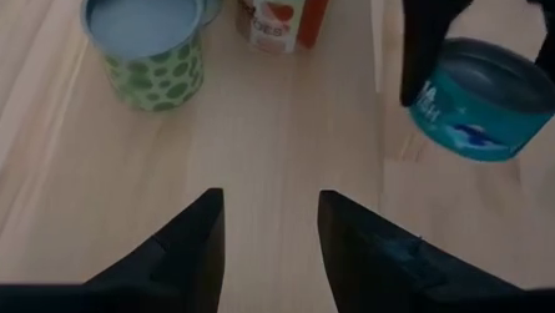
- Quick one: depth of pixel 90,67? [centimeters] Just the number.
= 25.5
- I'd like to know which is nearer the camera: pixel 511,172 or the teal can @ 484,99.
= teal can @ 484,99
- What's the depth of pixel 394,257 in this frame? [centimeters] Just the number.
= 7.1
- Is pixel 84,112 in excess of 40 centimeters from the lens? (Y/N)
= N
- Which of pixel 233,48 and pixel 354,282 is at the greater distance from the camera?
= pixel 233,48
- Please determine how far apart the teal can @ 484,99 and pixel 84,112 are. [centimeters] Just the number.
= 22.6
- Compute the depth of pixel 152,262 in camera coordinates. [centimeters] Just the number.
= 6.5
